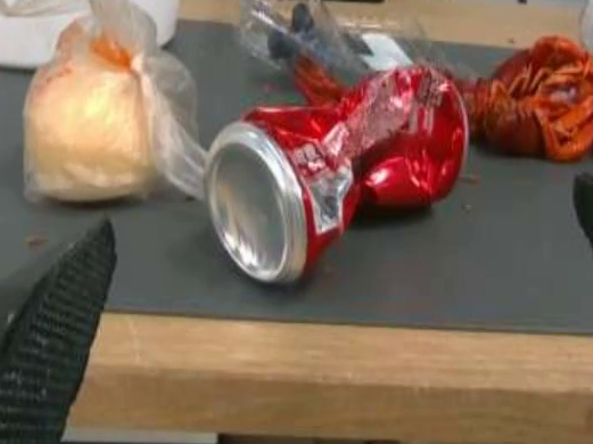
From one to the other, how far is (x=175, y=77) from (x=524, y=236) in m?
0.20

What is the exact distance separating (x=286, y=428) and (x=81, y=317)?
129mm

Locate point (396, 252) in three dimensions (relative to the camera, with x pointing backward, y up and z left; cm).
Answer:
(-27.1, -1.1, -4.9)

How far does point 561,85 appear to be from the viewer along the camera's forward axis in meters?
0.40

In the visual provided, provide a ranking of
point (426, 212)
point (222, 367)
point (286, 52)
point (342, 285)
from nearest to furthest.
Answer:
point (222, 367) → point (342, 285) → point (426, 212) → point (286, 52)

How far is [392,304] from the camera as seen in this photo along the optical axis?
0.796ft

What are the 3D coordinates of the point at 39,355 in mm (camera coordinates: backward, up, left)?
(-89, -16, 41)

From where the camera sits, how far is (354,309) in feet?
0.78

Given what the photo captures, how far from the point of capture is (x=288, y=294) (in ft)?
0.79

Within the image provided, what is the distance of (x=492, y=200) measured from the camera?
32.0 cm

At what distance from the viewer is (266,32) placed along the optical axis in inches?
15.74

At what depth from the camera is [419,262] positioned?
267mm

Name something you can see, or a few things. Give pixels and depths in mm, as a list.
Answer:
- crushed red can (340, 175): 228 mm

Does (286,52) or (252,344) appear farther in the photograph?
(286,52)

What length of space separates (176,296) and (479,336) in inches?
5.02

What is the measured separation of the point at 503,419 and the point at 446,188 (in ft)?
0.32

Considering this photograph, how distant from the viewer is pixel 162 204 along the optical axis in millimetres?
284

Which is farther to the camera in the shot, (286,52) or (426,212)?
(286,52)
